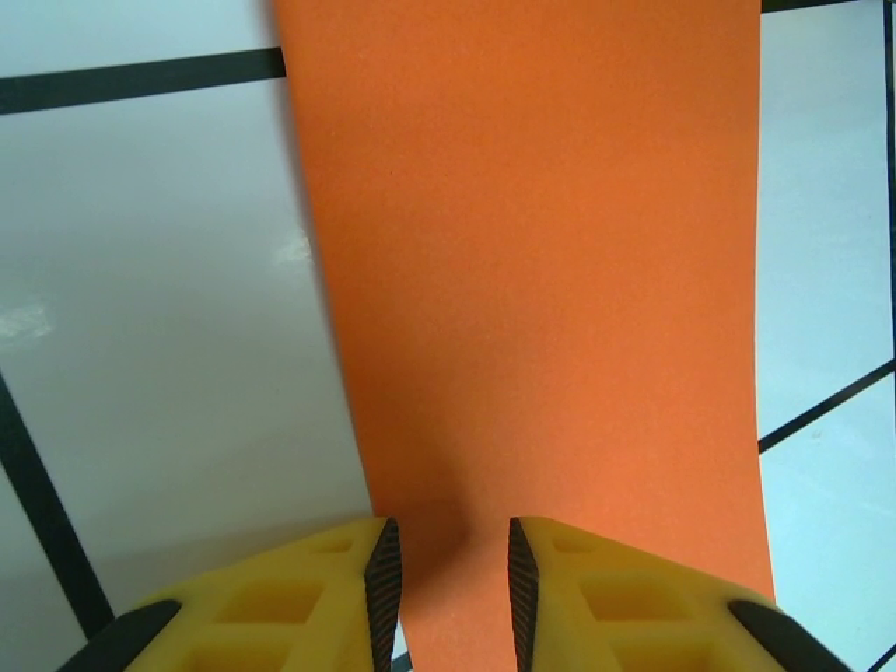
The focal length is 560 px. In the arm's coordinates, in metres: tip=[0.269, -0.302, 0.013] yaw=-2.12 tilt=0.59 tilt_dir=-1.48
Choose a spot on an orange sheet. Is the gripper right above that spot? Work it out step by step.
Orange sheet: at (529, 168)
Where the gripper would land: (440, 529)
Error right in the picture ≈ 0.018 m
Error up in the picture ≈ 0.063 m
Picture right, in the arm's axes = (cos(yaw), sin(yaw)) = (cos(-2.12), sin(-2.12)) = (-0.522, -0.853)
Picture up, in the arm's axes = (-sin(yaw), cos(yaw)) = (0.853, -0.522)
Move = error right × picture right + error up × picture up = 0.018 × (-0.522, -0.853) + 0.063 × (0.853, -0.522) = (0.044, -0.048) m
New position = tip + move = (0.269, -0.302) + (0.044, -0.048) = (0.313, -0.350) m
Length of the move = √(0.044² + (-0.048)²) = 0.065 m
Lined up (within 0.02 m)? 0.065 ≥ 0.02, so no
